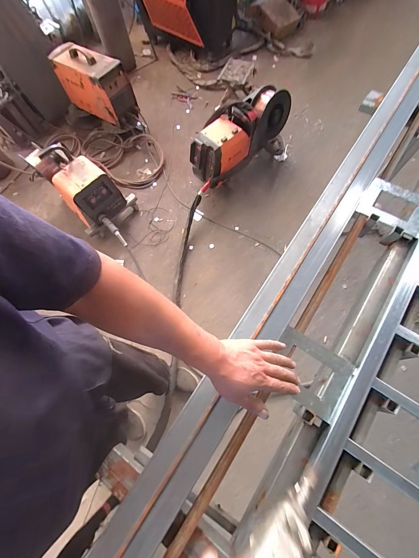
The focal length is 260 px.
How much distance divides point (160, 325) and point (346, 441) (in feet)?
1.292

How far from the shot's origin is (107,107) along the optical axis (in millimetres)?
1801

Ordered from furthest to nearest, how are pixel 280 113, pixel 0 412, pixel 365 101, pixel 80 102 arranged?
pixel 80 102 → pixel 280 113 → pixel 365 101 → pixel 0 412

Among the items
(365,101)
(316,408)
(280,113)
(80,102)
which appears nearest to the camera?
(316,408)

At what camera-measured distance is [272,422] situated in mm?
1164

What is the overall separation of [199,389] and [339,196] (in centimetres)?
55.7

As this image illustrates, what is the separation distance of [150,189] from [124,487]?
1754mm

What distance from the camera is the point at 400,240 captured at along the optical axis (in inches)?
24.43

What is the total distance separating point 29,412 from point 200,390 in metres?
0.300

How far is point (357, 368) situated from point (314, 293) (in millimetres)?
170

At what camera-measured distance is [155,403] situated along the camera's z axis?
1284 millimetres

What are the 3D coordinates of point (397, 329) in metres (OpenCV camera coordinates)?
(0.379, 0.102, 0.516)

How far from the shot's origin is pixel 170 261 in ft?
5.139

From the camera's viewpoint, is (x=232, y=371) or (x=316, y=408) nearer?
(x=232, y=371)

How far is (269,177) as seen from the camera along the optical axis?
6.470ft

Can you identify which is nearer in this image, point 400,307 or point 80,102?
point 400,307

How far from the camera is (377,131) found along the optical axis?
0.699 meters

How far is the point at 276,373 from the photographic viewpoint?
17.54 inches

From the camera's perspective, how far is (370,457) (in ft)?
1.456

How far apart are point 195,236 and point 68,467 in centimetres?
144.1

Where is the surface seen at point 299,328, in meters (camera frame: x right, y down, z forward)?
(0.195, 0.107, 0.556)

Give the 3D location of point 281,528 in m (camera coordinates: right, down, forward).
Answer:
(0.065, 0.224, 0.236)

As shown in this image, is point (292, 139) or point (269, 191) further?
point (292, 139)
